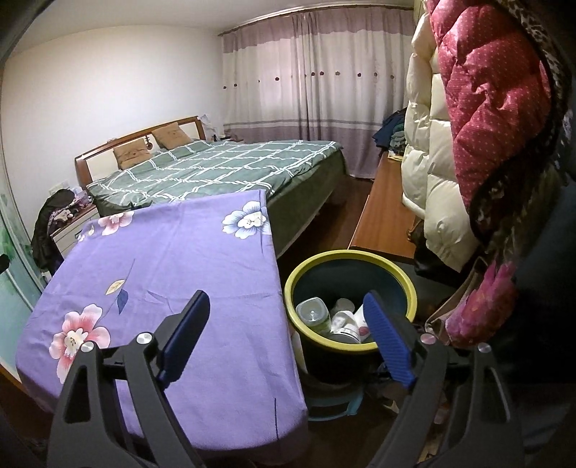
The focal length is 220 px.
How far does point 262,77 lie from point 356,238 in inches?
122.24

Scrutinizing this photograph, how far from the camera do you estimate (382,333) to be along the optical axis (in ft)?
0.28

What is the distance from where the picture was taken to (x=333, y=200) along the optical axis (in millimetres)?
2351

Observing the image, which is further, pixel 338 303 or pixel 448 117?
pixel 338 303

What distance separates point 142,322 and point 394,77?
10.278 ft

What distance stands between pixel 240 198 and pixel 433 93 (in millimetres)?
491

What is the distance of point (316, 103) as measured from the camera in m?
2.58

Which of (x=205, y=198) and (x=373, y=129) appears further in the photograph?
(x=373, y=129)

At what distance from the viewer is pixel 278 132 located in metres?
3.03

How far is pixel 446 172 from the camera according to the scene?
0.25 m

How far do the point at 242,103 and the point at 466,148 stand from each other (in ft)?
11.68

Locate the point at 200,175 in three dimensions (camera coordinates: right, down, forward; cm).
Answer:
(-61.1, -43.1, 147.1)

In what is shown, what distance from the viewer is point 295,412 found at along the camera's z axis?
0.520ft

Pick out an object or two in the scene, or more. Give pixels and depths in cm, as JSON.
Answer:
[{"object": "table", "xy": [180, 266], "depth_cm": 36.7}]

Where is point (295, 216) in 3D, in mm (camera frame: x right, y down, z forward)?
(60, -113, 1325)

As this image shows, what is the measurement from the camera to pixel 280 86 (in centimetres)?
265.3

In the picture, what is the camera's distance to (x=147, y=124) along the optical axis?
2.14 meters

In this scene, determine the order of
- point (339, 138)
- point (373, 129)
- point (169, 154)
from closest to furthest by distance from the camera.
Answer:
point (169, 154) < point (373, 129) < point (339, 138)
